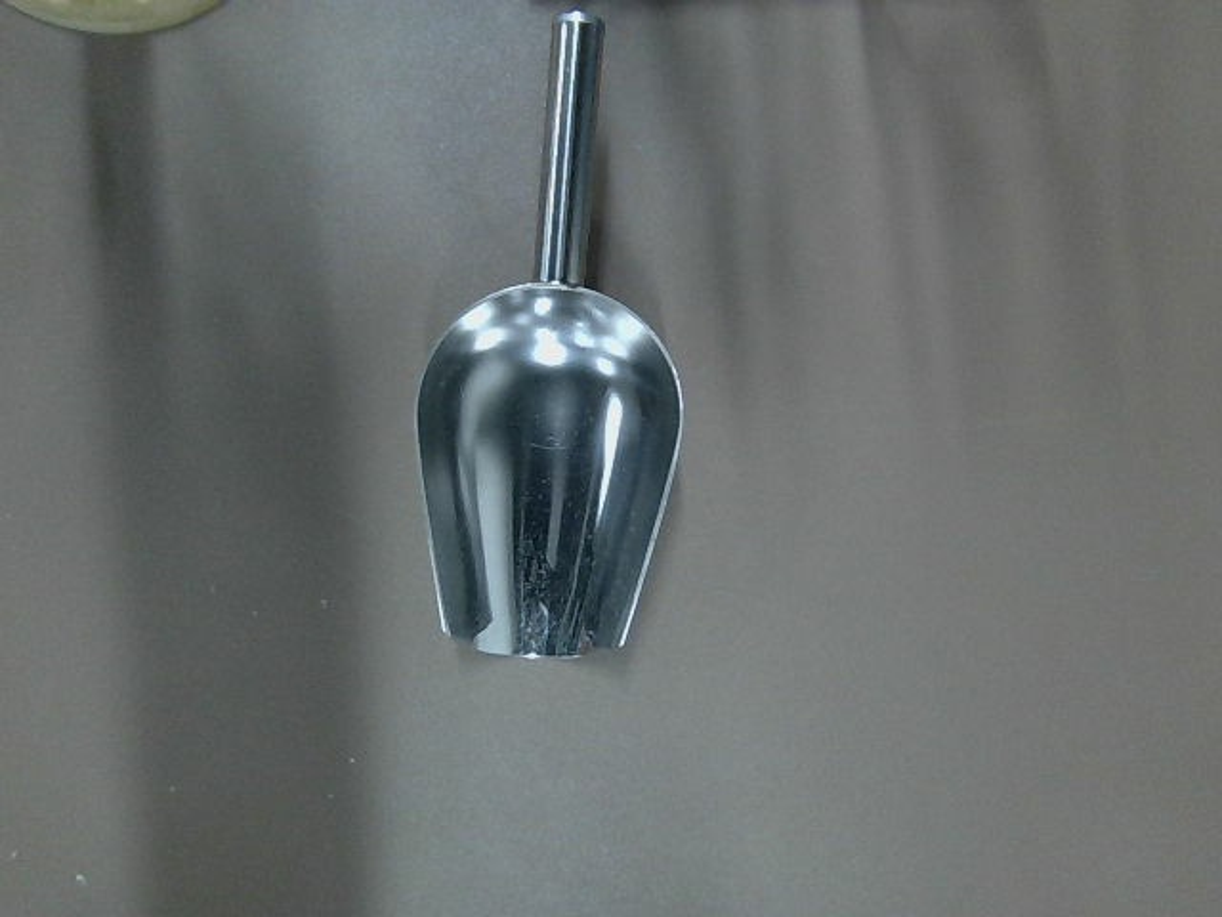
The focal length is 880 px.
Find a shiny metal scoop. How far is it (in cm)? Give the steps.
Pixel: (548, 411)
Endpoints: (445, 335), (653, 335)
Apparent span = 653 - 445 = 208 px
True span ≈ 7.4 cm
Distance = focal length × true span / apparent span = 880 × 7.4 / 208 = 31.3 cm
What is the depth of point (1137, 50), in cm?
38.1
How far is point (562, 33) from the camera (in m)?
0.308
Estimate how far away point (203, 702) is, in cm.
34.8
